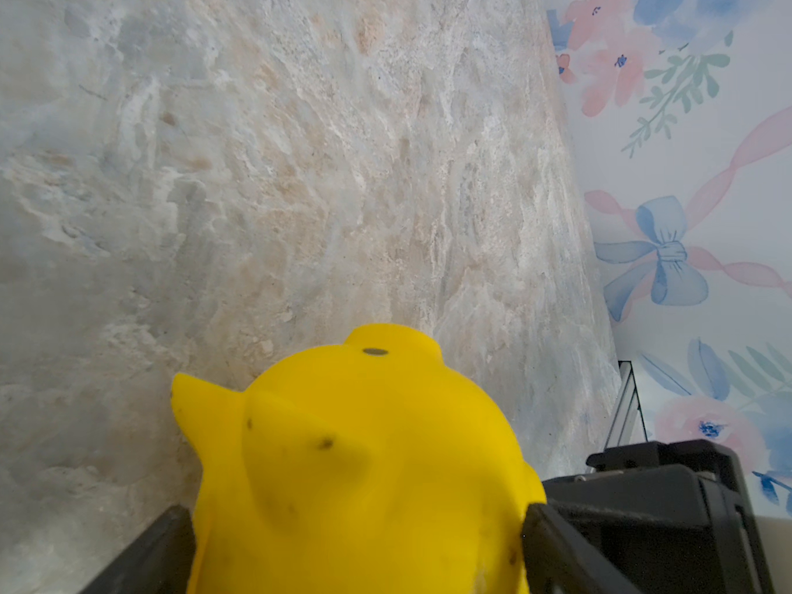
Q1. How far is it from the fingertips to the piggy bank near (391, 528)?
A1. about 1.5 centimeters

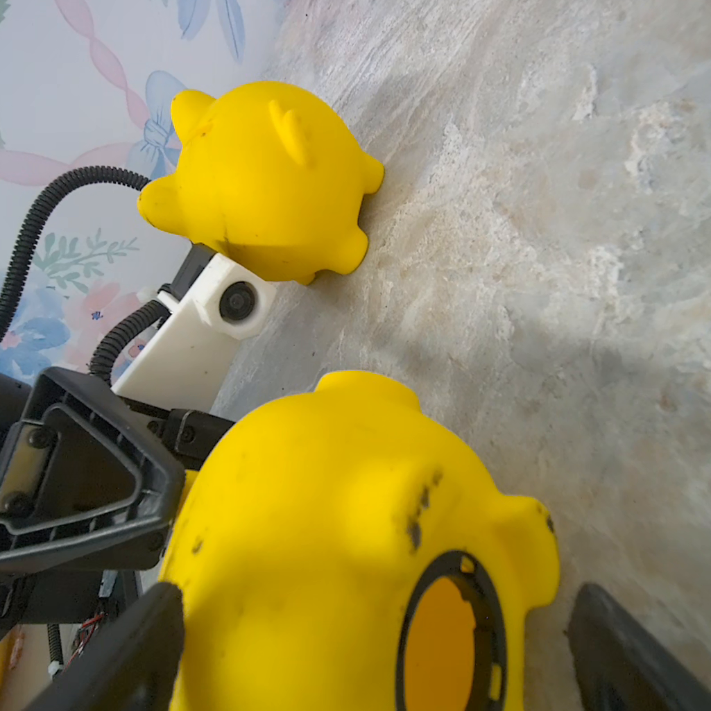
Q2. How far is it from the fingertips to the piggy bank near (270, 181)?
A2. about 19.4 centimeters

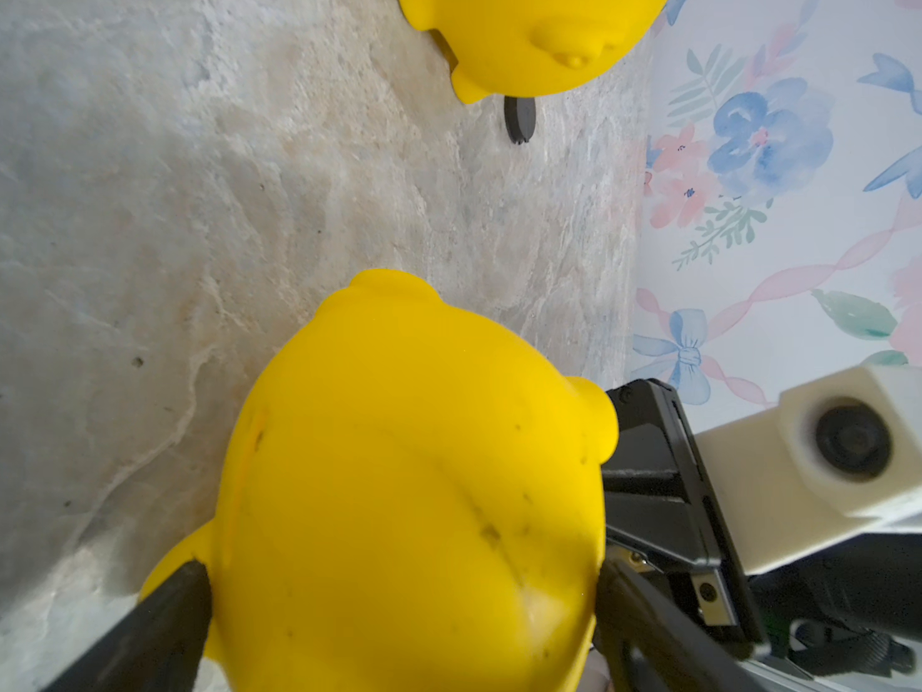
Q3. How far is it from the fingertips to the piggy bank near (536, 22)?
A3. about 17.4 centimeters

